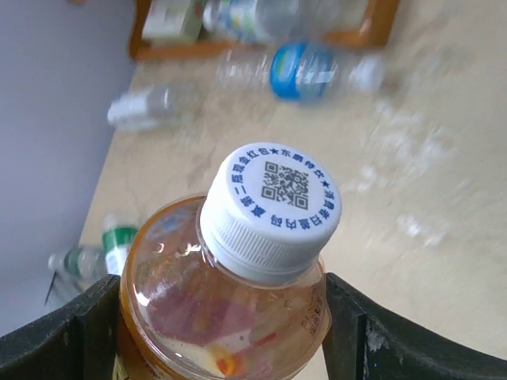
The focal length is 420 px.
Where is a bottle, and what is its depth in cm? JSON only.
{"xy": [224, 319], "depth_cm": 10.9}
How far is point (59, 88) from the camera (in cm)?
73.7
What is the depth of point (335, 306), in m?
0.125
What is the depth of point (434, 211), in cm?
38.8
